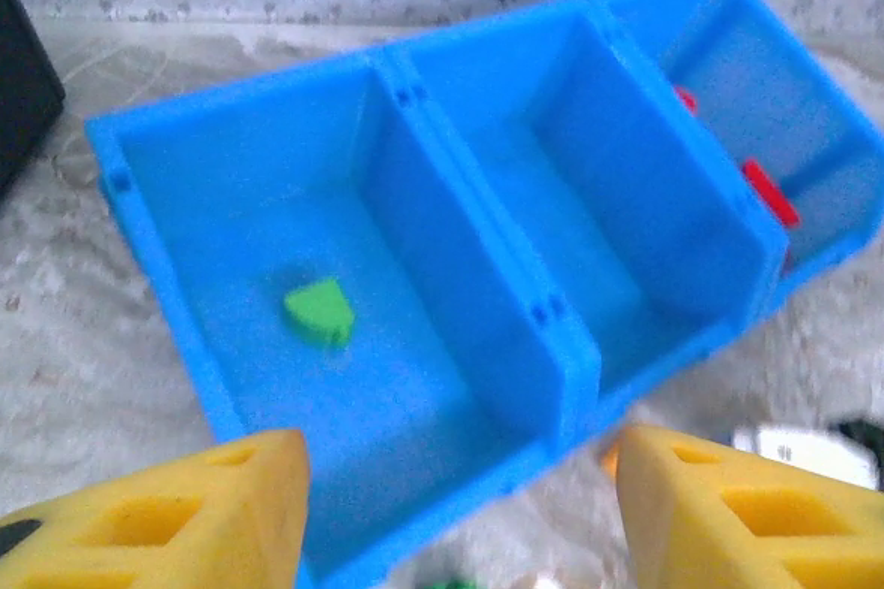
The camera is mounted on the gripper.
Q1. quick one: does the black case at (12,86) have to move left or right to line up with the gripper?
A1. right

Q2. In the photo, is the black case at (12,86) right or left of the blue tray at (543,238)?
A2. left

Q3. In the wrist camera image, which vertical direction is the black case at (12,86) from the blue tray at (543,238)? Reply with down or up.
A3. up

